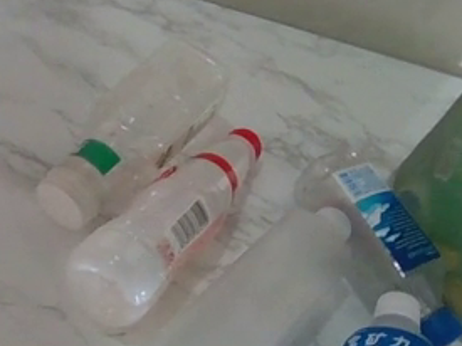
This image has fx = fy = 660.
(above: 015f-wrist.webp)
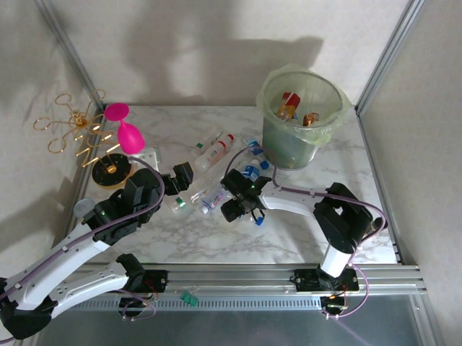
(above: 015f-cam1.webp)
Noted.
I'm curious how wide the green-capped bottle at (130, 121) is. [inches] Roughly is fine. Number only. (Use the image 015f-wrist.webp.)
2
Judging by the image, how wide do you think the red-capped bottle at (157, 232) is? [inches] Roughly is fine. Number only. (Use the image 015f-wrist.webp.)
2
